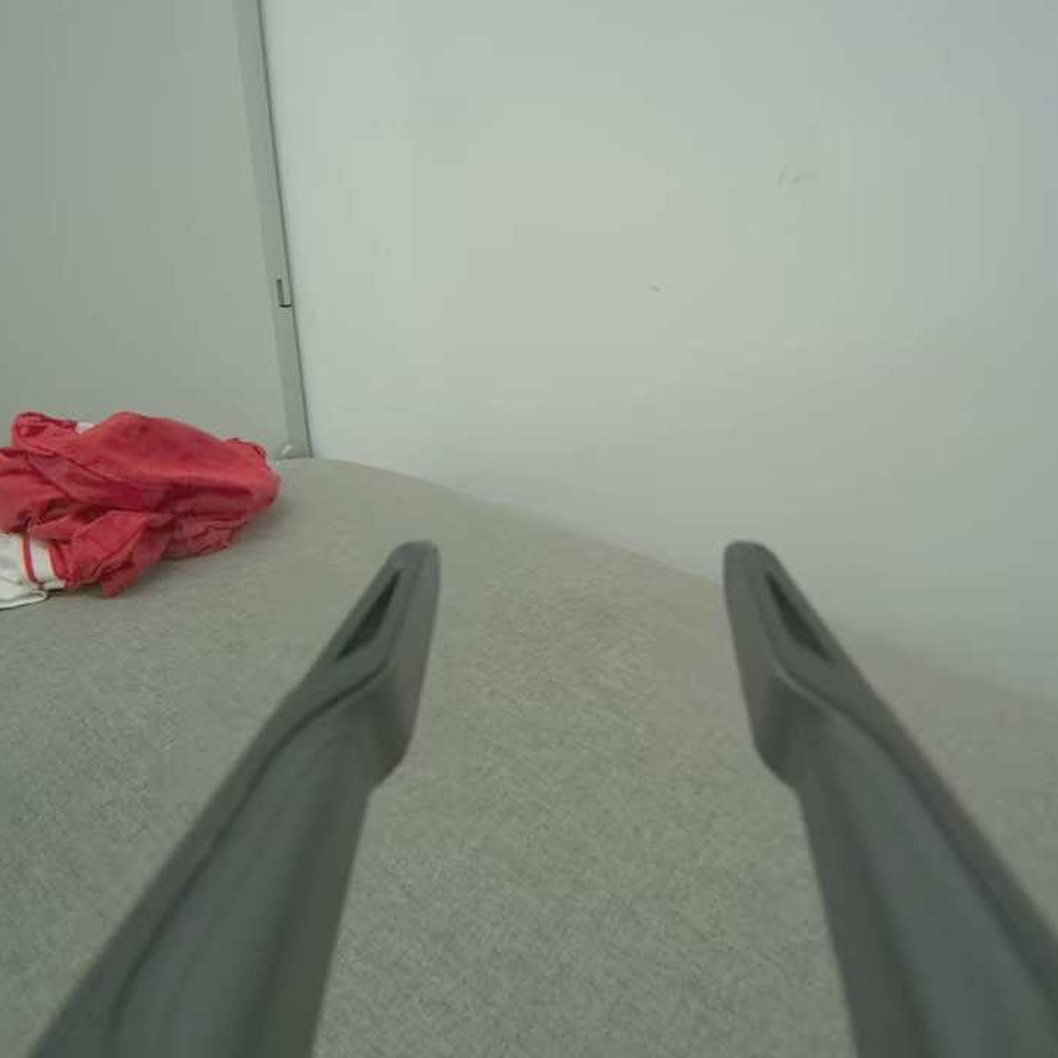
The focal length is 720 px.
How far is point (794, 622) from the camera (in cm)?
9.1
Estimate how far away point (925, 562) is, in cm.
55.5
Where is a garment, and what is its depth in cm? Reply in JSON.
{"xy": [132, 490], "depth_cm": 40.9}
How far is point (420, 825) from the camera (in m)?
0.268
